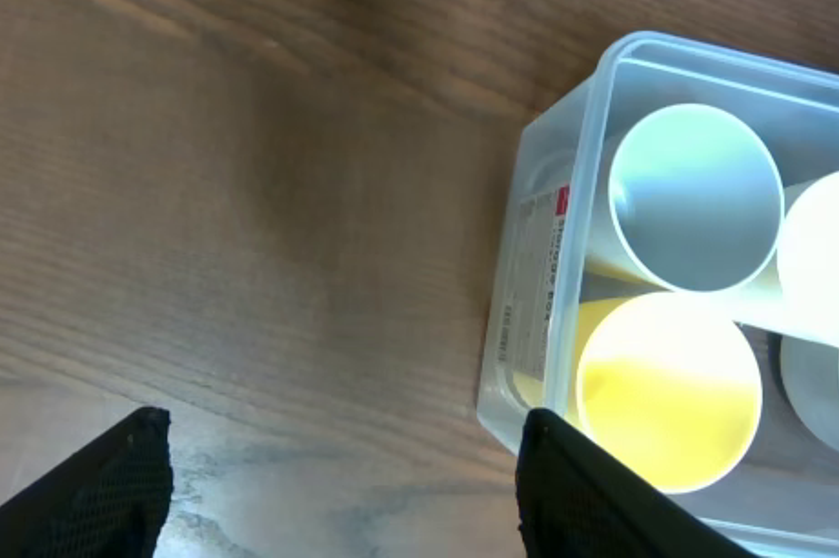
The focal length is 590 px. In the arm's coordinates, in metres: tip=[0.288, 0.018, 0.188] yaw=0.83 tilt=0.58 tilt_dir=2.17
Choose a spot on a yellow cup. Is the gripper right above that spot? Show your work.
Yellow cup: at (668, 388)
Going straight down, the gripper lands at: (269, 343)
Offset right in the picture ≈ 0.161 m
Offset up in the picture ≈ -0.013 m
Picture right, in the arm's axes = (cos(yaw), sin(yaw)) = (cos(0.83), sin(0.83)) = (0.675, 0.738)
Picture up, in the arm's axes = (-sin(yaw), cos(yaw)) = (-0.738, 0.675)
Move = offset right * picture right + offset up * picture up = 0.161 * (0.675, 0.738) + (-0.013) * (-0.738, 0.675) = (0.118, 0.110) m
Target = tip + move = (0.288, 0.018) + (0.118, 0.110) = (0.406, 0.128) m
Length of the move = sqrt(0.118^2 + 0.110^2) = 0.161 m
Lined up (within 0.02 m)? 0.161 >= 0.02, so no
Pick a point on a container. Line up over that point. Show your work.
Container: at (798, 504)
Going straight down, the gripper lands at: (269, 343)
Offset right in the picture ≈ 0.290 m
Offset up in the picture ≈ -0.087 m
Picture right, in the arm's axes = (cos(yaw), sin(yaw)) = (cos(0.83), sin(0.83)) = (0.675, 0.738)
Picture up, in the arm's axes = (-sin(yaw), cos(yaw)) = (-0.738, 0.675)
Move = offset right * picture right + offset up * picture up = 0.290 * (0.675, 0.738) + (-0.087) * (-0.738, 0.675) = (0.260, 0.155) m
Target = tip + move = (0.288, 0.018) + (0.260, 0.155) = (0.548, 0.173) m
Length of the move = sqrt(0.260^2 + 0.155^2) = 0.303 m
Lined up before moving (within 0.02 m)? 0.303 >= 0.02, so no
